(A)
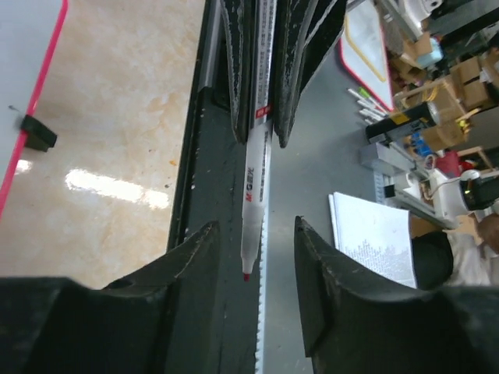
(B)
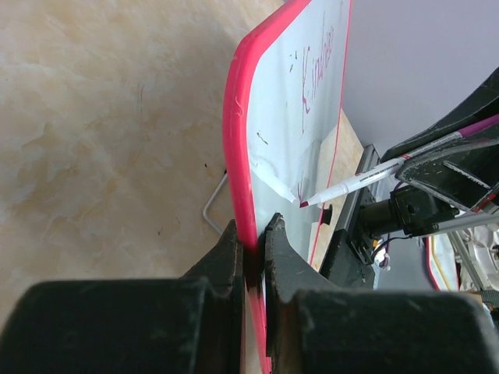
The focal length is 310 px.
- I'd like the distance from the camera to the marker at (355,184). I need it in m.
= 0.215
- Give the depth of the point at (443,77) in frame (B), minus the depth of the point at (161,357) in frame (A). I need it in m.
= 0.608
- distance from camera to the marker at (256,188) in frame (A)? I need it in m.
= 0.128
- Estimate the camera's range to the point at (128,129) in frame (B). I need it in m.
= 0.266
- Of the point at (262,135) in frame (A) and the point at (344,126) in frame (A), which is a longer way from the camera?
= point at (344,126) in frame (A)
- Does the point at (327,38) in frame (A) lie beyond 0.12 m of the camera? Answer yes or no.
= Yes.
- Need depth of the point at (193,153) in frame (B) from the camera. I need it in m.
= 0.315
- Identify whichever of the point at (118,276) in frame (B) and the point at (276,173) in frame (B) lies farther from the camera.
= point at (118,276) in frame (B)
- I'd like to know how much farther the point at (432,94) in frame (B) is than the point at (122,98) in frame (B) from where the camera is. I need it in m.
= 0.429
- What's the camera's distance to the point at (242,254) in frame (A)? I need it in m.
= 0.144
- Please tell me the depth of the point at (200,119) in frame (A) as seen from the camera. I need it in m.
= 0.404
